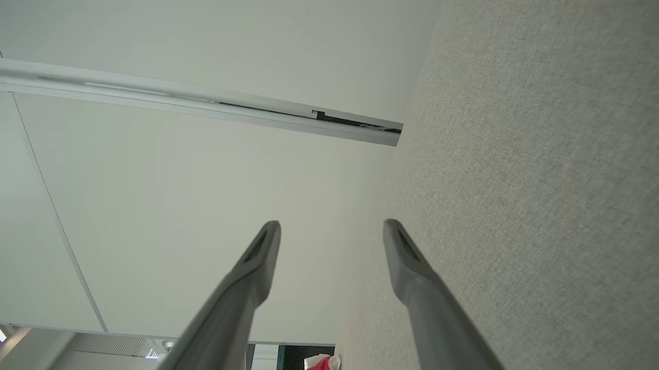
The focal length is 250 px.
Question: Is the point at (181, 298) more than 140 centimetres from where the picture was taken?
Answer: no

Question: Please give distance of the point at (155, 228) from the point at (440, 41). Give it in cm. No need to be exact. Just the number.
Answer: 92

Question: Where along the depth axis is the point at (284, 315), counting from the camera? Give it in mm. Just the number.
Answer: 1035

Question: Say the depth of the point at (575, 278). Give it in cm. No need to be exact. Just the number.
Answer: 12

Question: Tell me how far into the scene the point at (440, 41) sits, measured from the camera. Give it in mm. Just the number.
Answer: 331

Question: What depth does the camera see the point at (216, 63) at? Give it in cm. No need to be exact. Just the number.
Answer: 62

